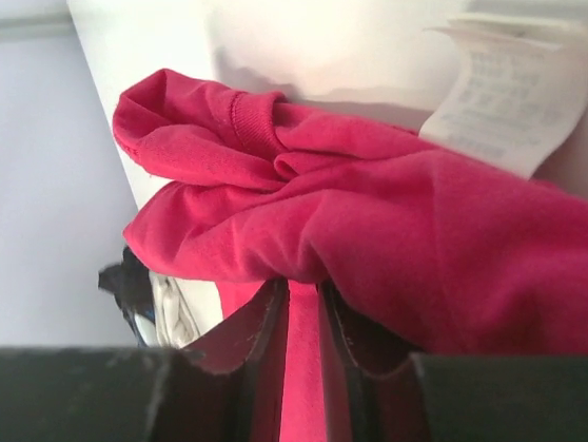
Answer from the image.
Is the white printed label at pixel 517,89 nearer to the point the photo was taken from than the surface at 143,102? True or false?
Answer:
True.
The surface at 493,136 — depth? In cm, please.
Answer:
9.4
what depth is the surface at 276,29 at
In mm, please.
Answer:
163
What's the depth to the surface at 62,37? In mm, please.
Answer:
718
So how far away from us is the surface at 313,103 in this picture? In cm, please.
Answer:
15.3
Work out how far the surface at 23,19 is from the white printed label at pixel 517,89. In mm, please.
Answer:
813
